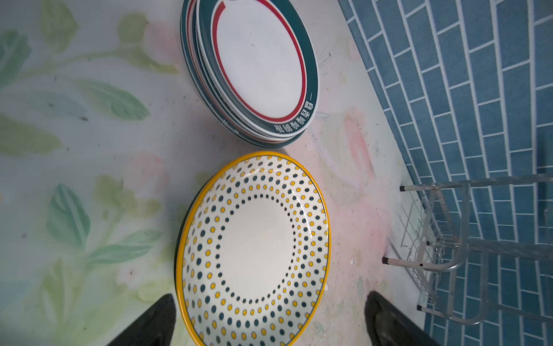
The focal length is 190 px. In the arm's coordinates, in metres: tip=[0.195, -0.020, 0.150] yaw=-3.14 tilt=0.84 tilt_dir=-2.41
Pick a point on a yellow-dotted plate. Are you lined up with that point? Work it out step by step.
Yellow-dotted plate: pixel (254, 248)
Going straight down, the gripper lands at: (187, 244)
Gap right in the image ~ 0.087 m
Gap up in the image ~ -0.019 m
Image right, in the arm's axes = (cos(yaw), sin(yaw)) = (cos(-3.14), sin(-3.14)) = (-1.000, -0.002)
Image up, in the arm's axes = (-sin(yaw), cos(yaw)) = (0.002, -1.000)
Move = gap right * image right + gap up * image up = 0.087 * (-1.000, -0.002) + (-0.019) * (0.002, -1.000) = (-0.087, 0.019) m
New position = tip + move = (0.195, -0.020) + (-0.087, 0.019) = (0.108, -0.001) m
Length of the move = sqrt((-0.087)**2 + 0.019**2) = 0.089 m
Lined up (within 0.02 m)? 0.089 >= 0.02, so no
